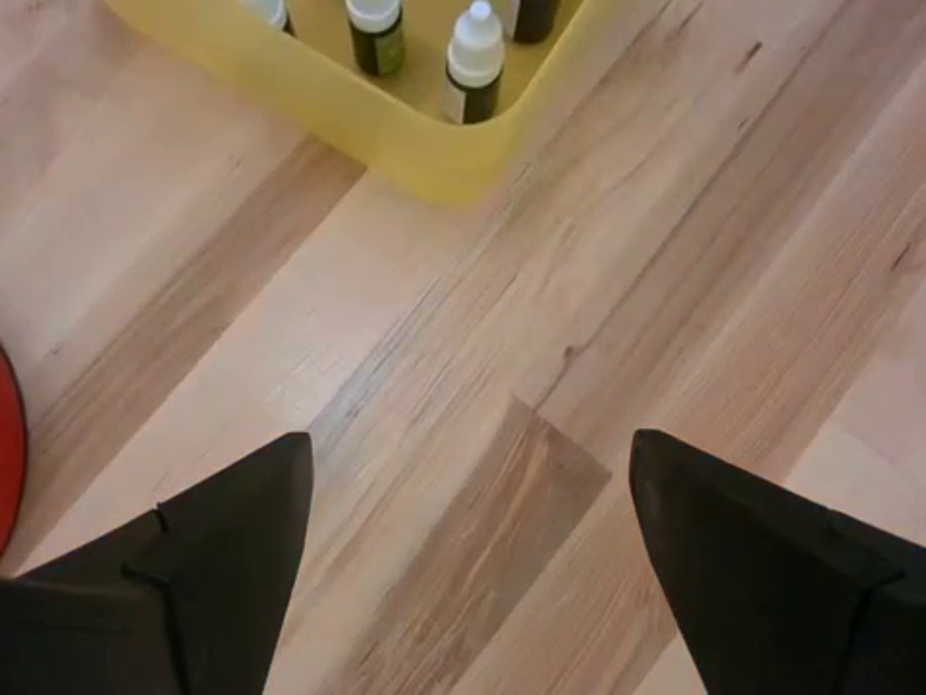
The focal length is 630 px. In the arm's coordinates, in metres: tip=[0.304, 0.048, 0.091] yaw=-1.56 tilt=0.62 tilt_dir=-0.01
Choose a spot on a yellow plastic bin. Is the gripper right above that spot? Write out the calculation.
Yellow plastic bin: at (373, 116)
Spot straight below the gripper: (446, 490)
Error right in the picture: about -0.023 m
Error up in the picture: about 0.102 m
Picture right, in the arm's axes = (cos(yaw), sin(yaw)) = (cos(-1.56), sin(-1.56)) = (0.011, -1.000)
Picture up, in the arm's axes = (-sin(yaw), cos(yaw)) = (1.000, 0.011)
Move = error right * picture right + error up * picture up = -0.023 * (0.011, -1.000) + 0.102 * (1.000, 0.011) = (0.102, 0.024) m
Goal = tip + move = (0.304, 0.048) + (0.102, 0.024) = (0.406, 0.072) m
Distance to move = sqrt(0.102^2 + 0.024^2) = 0.105 m
Lined up (within 0.02 m)? 0.105 >= 0.02, so no
